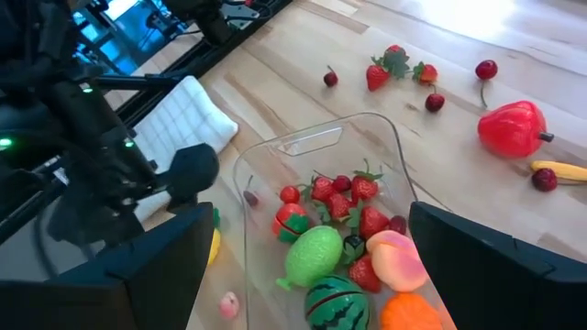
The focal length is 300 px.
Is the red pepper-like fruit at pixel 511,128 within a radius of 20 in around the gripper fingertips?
Yes

